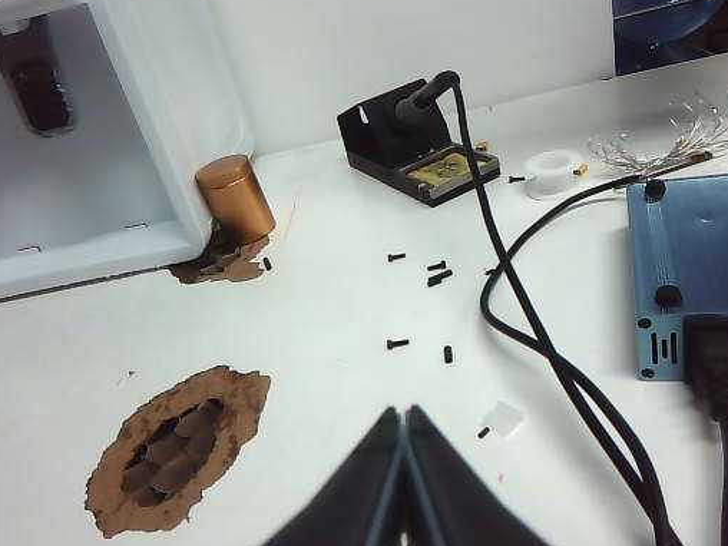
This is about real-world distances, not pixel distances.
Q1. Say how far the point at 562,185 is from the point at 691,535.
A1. Straight line: 0.305 m.

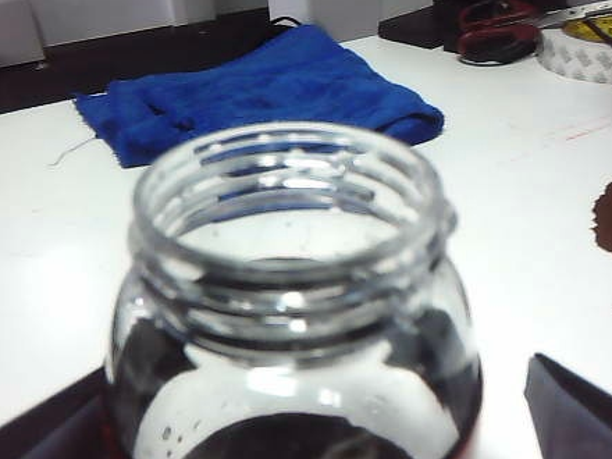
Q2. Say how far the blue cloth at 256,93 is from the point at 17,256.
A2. Straight line: 0.180 m.

